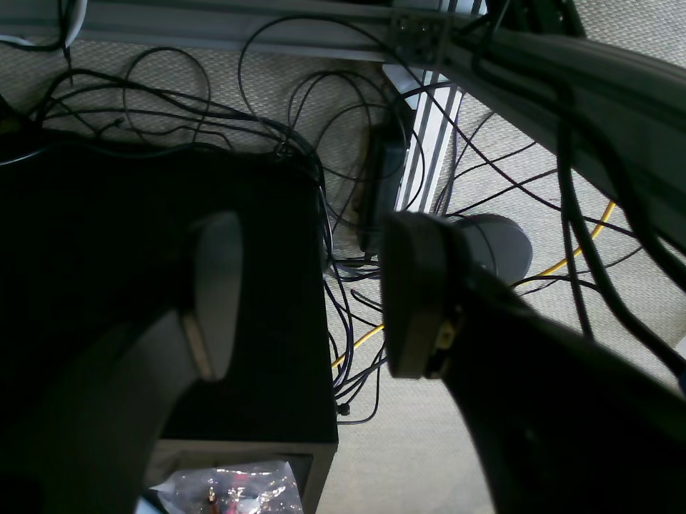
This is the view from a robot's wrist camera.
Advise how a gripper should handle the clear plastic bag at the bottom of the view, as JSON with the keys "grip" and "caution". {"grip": "Pinch a loose fold of the plastic gently and lift slowly", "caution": "Avoid squeezing the contents or tearing the thin plastic"}
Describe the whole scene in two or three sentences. Two dark gripper fingers reach over a pale, textured floor strewn with tangled black cables and a yellow one. A large black-topped box-like object fills the left side, with a clear plastic bag at its lower edge. Metal frame bars run along the top and right, and a dark rounded object sits on the floor near the right finger.
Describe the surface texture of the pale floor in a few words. Fine, woven-looking, carpet-like texture
how far is it the surface at [674, 140] to the black box at [256, 300]
[centimetres] Return JSON. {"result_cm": 30.1}
Which is the more faraway one, the black box at [256, 300] or the surface at [456, 247]? Return JSON. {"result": "black box at [256, 300]"}
Between the surface at [535, 238] and the surface at [644, 68], which is further from where the shot was taken? Return JSON. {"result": "surface at [535, 238]"}
